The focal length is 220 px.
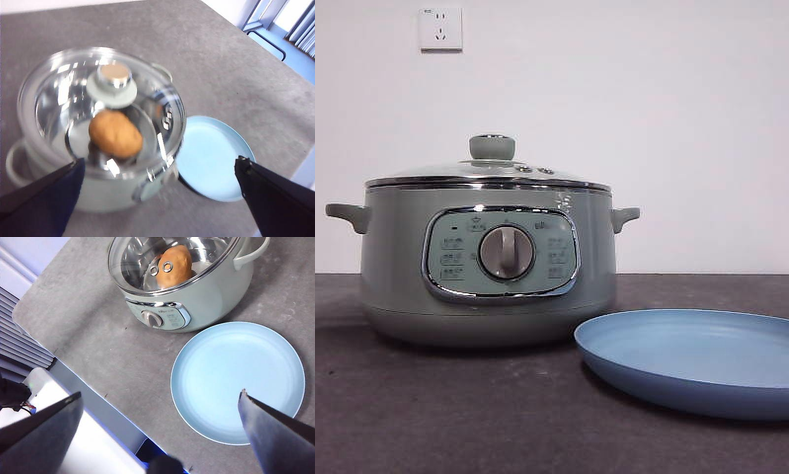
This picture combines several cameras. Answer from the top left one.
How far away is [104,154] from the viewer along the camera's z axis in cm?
38.0

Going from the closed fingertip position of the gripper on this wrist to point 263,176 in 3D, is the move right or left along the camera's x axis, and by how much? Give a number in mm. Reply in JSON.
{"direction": "right", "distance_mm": 40}

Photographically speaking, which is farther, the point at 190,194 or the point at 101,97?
the point at 190,194

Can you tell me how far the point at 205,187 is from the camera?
448mm

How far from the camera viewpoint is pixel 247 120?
62.3cm

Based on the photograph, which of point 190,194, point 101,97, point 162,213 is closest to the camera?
point 101,97

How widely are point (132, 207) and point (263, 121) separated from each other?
0.45 metres

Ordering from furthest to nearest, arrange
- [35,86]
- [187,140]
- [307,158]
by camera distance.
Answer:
[307,158] → [187,140] → [35,86]

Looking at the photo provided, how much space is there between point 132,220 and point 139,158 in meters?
0.10

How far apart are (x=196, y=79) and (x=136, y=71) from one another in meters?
0.30

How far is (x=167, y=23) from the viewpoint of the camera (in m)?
0.85

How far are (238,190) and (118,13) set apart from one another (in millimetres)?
826

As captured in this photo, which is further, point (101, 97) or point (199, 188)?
point (199, 188)

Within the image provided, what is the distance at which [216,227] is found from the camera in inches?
16.20

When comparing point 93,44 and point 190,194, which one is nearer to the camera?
point 190,194

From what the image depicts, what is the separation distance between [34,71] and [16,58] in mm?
258

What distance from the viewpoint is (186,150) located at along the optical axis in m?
0.49

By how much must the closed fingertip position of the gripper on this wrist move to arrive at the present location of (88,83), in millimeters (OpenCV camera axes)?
(-101, -76, 179)

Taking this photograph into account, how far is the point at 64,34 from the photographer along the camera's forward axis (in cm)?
63.1

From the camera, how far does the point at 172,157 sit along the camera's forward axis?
0.33 meters

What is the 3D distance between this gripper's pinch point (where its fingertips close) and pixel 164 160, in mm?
187

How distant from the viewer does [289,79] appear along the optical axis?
2.754 feet

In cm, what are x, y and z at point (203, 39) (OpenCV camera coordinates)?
(16.2, -30.3, 85.5)

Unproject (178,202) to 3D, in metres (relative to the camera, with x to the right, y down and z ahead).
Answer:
(0.031, 0.157, 0.421)

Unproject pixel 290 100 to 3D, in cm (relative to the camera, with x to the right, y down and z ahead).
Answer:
(43.3, -6.3, 75.2)

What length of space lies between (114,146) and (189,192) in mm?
188

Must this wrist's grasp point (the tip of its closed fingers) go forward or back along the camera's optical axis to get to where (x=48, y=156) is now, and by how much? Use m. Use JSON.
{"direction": "forward", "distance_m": 0.135}
